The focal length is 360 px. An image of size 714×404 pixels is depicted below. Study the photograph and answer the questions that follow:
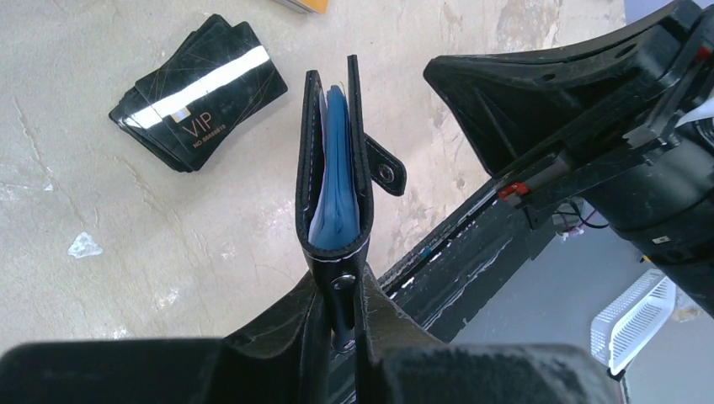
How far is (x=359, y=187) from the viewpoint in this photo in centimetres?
9.4

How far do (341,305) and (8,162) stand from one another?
0.234 metres

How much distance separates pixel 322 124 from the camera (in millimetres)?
112

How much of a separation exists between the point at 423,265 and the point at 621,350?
0.506 m

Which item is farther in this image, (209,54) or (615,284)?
(615,284)

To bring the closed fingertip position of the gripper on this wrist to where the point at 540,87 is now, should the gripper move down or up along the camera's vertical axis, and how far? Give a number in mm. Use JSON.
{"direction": "up", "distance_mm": 78}

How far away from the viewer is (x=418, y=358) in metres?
0.032

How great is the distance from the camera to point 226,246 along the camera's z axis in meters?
0.286

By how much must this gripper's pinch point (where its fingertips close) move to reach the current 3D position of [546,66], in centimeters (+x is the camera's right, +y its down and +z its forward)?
(9.6, -9.1, 2.4)

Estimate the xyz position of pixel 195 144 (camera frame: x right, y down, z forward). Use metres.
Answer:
(-0.111, -0.041, 0.240)

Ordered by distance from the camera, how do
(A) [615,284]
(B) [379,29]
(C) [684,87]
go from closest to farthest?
(C) [684,87]
(B) [379,29]
(A) [615,284]

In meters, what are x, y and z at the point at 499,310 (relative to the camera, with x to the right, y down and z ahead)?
(0.186, 0.143, 0.489)

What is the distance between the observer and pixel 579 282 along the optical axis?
1.984 ft

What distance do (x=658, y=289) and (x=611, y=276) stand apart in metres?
0.161

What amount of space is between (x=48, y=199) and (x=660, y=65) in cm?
31.9

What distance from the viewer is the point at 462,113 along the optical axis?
0.218m

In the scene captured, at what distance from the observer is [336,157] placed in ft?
0.337

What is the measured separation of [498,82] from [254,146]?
18.7 cm

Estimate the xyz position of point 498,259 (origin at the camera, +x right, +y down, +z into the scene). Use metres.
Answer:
(0.178, 0.071, 0.472)

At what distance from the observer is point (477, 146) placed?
0.216m

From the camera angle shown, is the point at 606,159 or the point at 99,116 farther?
the point at 99,116

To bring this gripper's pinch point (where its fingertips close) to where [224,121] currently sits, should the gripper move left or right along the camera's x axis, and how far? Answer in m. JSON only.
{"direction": "left", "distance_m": 0.087}

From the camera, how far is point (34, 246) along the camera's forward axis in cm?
22.1

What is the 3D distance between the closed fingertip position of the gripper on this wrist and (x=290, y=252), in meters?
0.179

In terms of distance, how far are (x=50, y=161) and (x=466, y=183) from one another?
14.86 inches

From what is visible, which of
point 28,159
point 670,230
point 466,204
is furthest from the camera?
point 466,204

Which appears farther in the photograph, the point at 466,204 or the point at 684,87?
the point at 466,204
